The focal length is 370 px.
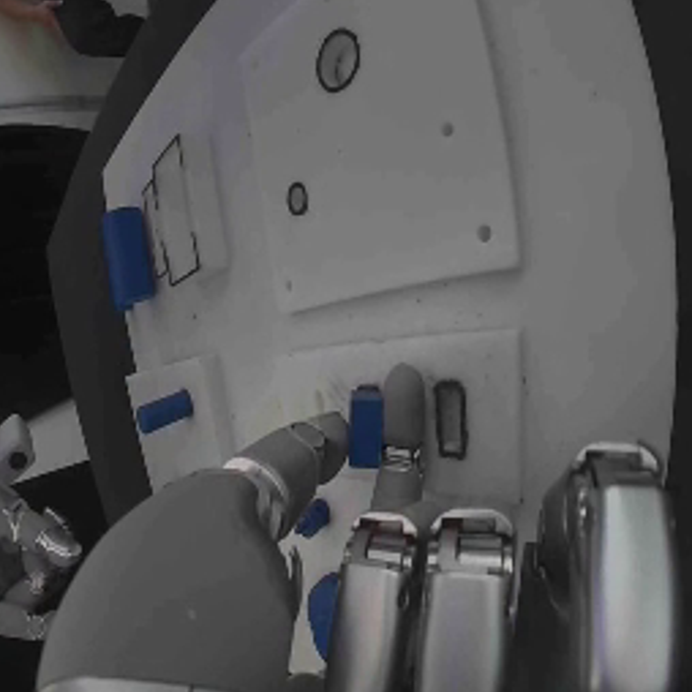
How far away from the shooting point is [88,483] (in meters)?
1.233

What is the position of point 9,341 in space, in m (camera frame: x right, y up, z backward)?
(-1.338, 0.103, -1.136)

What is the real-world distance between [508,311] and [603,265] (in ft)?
0.110

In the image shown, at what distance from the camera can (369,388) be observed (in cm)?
14.4

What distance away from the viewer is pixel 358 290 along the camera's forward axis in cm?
14.6

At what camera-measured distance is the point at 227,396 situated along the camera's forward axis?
22.9 centimetres

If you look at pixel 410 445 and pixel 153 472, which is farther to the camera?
pixel 153 472

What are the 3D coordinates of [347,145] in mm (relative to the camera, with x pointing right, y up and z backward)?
(1, 62, -140)

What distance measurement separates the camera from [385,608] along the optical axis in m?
0.065

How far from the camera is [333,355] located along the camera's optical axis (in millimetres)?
158

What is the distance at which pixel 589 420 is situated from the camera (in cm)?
10.5

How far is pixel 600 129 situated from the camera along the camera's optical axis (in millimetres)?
95

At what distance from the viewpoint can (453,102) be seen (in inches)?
4.47

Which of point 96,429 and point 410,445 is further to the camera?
point 96,429

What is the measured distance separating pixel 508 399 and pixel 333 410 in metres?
0.076

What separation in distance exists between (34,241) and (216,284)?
5.314 feet

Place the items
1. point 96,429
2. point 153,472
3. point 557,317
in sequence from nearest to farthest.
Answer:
point 557,317
point 153,472
point 96,429

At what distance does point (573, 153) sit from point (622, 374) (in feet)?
0.180

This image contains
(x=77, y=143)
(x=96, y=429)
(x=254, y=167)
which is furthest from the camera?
(x=77, y=143)

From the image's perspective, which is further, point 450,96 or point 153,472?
point 153,472

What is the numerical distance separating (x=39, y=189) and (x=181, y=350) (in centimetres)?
162.8

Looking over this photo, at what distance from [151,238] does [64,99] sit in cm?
173.3

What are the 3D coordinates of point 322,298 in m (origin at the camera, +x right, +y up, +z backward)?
(-0.010, 0.016, -0.157)
